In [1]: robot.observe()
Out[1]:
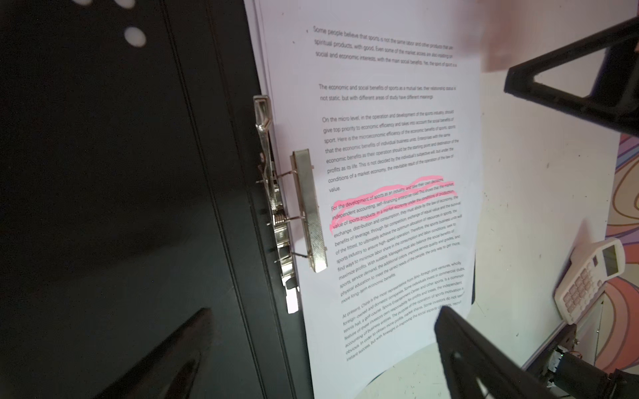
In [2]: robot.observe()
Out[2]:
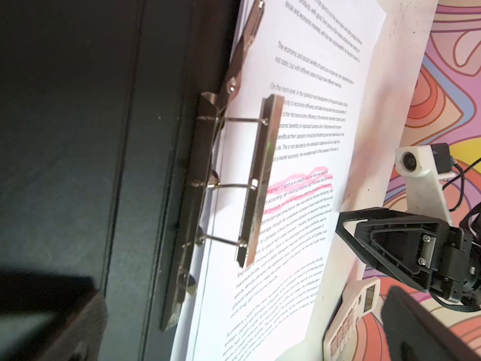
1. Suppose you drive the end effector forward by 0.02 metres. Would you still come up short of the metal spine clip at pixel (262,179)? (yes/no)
Yes.
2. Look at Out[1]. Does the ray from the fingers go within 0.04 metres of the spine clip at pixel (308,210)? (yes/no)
Yes.
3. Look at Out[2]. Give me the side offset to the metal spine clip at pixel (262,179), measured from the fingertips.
That's 0.012 metres right.
